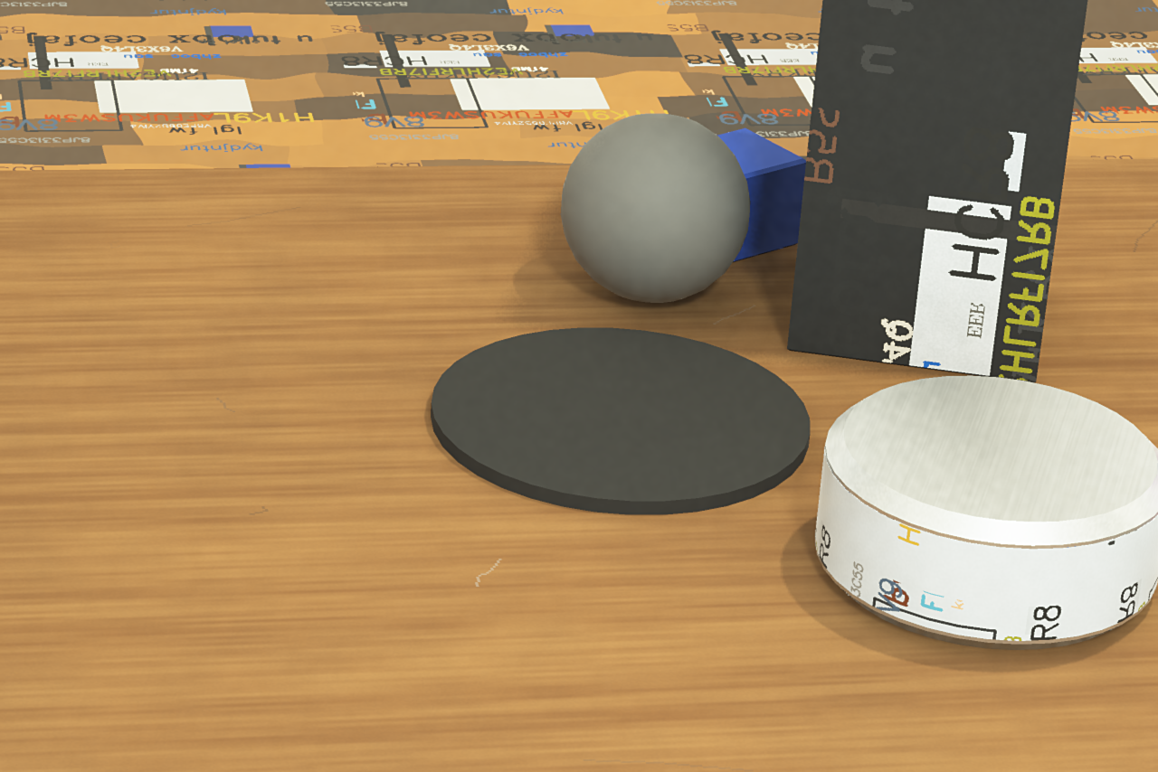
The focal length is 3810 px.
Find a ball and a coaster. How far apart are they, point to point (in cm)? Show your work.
Ball: at (655, 207), depth: about 104.2 cm
Coaster: at (620, 421), depth: about 99.9 cm
Gap in the image plane: about 5.9 cm
Depth gap = 104.2 - 99.9 = 4.3 cm
Total distance = sqrt(gap in the image plane^2 + depth gap^2) = sqrt(5.9^2 + 4.3^2) = 7.3 cm
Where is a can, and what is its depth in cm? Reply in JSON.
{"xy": [990, 512], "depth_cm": 90.1}
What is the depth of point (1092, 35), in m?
3.278
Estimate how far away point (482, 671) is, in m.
0.888
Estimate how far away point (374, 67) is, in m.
3.102
